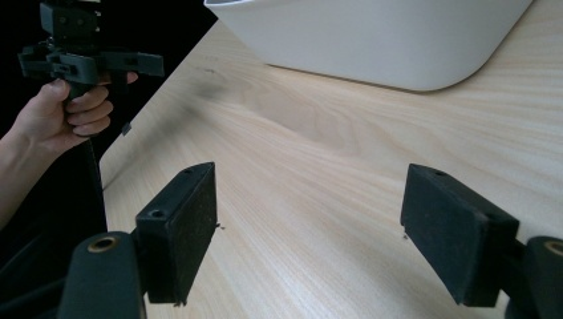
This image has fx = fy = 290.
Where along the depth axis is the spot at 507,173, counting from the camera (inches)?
5.4 in, roughly.
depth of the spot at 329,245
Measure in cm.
That's 17.3 cm.
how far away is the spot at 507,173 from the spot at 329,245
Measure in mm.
Best guess: 98 mm.
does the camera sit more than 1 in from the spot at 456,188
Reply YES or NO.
YES.
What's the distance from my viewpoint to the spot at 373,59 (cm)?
18.4 cm, roughly.
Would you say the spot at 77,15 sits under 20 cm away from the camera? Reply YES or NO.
NO.
